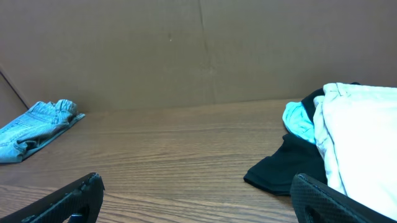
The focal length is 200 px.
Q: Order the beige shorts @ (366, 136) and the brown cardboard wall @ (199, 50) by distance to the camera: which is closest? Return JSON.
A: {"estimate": "beige shorts"}
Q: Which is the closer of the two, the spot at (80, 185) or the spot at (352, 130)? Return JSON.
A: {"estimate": "spot at (80, 185)"}
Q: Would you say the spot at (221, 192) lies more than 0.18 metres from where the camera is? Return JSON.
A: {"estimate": true}
